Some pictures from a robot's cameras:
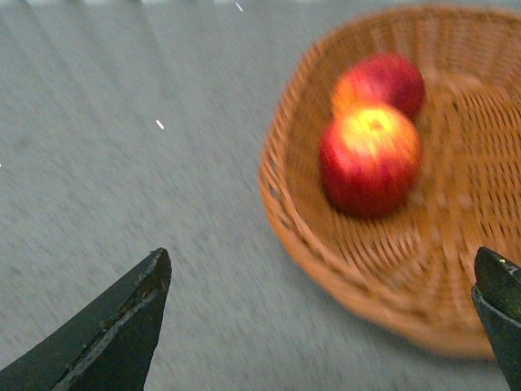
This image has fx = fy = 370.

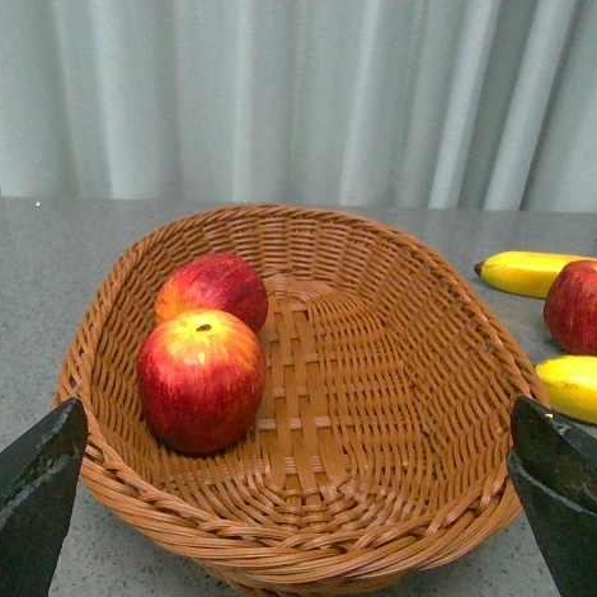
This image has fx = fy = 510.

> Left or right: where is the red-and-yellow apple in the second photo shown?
Left.
